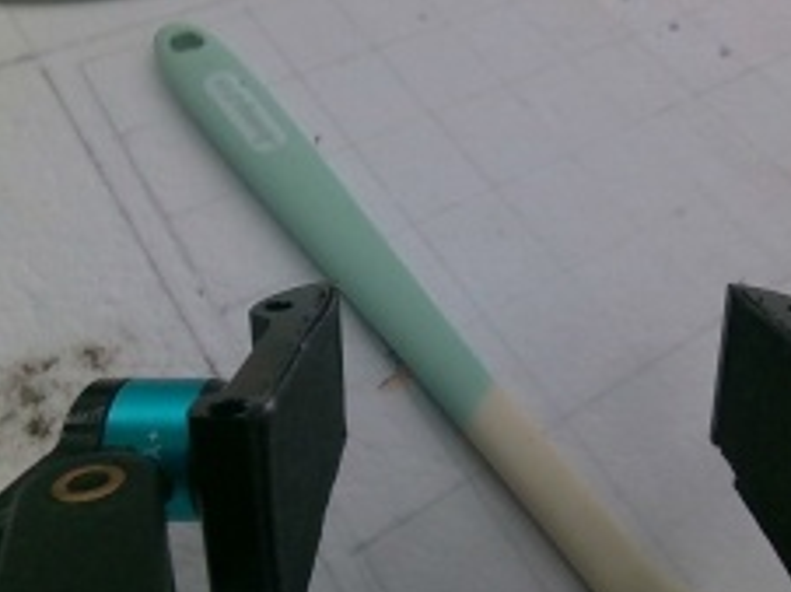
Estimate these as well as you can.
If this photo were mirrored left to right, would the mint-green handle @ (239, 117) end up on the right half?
yes

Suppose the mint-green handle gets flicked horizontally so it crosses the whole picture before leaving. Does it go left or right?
right

